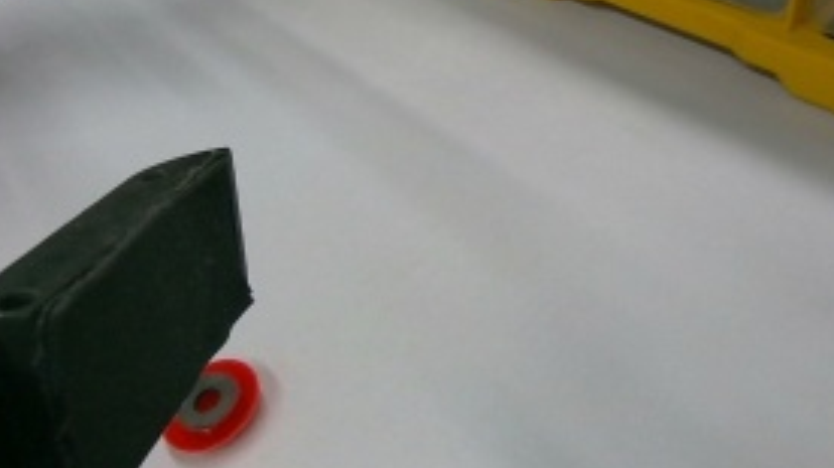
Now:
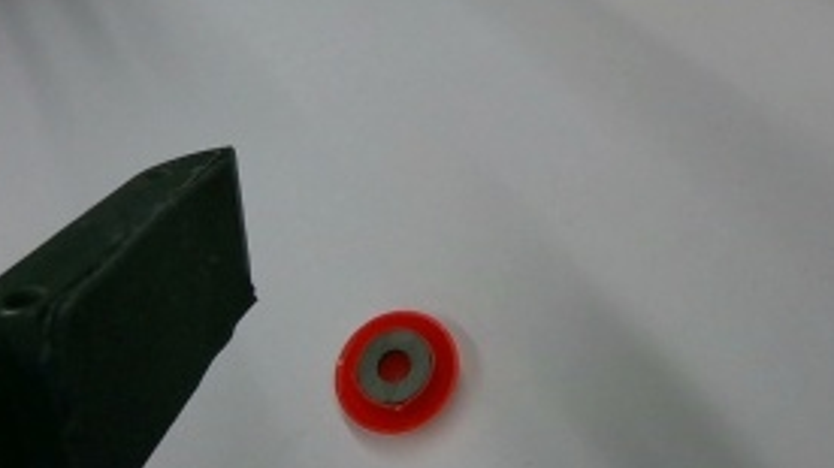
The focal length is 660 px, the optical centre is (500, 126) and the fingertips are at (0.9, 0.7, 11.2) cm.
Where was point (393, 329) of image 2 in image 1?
[211, 373]
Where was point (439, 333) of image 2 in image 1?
[248, 373]
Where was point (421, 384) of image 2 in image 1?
[226, 412]
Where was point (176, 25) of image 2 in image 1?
[60, 161]
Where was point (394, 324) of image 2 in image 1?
[211, 369]
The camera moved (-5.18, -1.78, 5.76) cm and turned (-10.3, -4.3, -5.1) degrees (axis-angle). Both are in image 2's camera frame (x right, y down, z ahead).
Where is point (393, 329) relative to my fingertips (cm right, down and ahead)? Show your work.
Same point in image 1: (211, 373)
Lens distortion: small
Corrected for the turn = (211, 373) rotated by (10.3, 4.3, 5.1) degrees = (266, 218)
Parallax in x = 266 − 393 = -127 px
Pixels from centre = 266 − 500 = -234 px
Depth = (focal length × move right − pixels from centre × move ahead) / parallax = (660 × (-5.18) − (-234) × 5.76) / (-127) = (-3418.8 − (-1347.84)) / (-127) = -2070.96 / (-127) = 16.3 cm
Right of the camera = (x − centre x) × depth / focal length = (393 − 500) × 16.3 / 660 = -2.6 cm
Down from the camera = (y − centre y) × depth / focal length = (329 − 126) × 16.3 / 660 = 5.0 cm
Offset = (right, down, depth) − fingertips = (-2.6, 5.0, 16.3) − (0.9, 0.7, 11.2) = (-3.5, 4.3, 5.1) cm
Between the fingers? no
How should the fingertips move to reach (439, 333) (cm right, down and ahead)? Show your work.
Same point in image 1: (248, 373)
Lens distortion: small
Corrected for the turn = (248, 373) rotated by (10.3, 4.3, 5.1) degrees = (299, 221)
Parallax in x = 299 − 439 = -140 px
Pixels from centre = 299 − 500 = -201 px
Depth = (focal length × move right − pixels from centre × move ahead) / parallax = (660 × (-5.18) − (-201) × 5.76) / (-140) = (-3418.8 − (-1157.76)) / (-140) = -2261.04 / (-140) = 16.2 cm
Right of the camera = (x − centre x) × depth / focal length = (439 − 500) × 16.2 / 660 = -1.5 cm
Down from the camera = (y − centre y) × depth / focal length = (333 − 126) × 16.2 / 660 = 5.1 cm
Offset = (right, down, depth) − fingertips = (-1.5, 5.1, 16.2) − (0.9, 0.7, 11.2) = (-2.4, 4.4, 5.0) cm
Between the fingers? no
